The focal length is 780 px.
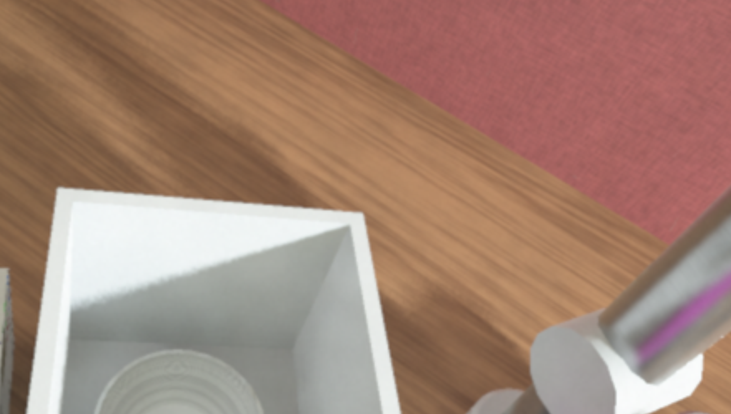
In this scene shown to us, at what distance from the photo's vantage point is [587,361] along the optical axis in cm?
49.8

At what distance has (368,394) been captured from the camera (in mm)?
464

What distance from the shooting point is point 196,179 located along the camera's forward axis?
0.73m

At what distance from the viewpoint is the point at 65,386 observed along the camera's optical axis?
1.838ft

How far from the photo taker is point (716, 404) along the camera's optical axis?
750 millimetres

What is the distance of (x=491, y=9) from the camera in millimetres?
816

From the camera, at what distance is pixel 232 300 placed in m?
0.57

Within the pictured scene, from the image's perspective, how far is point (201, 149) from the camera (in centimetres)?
76.1

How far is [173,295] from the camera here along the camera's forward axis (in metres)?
0.56

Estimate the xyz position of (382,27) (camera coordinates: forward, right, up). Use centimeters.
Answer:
(89.0, 1.7, 20.2)
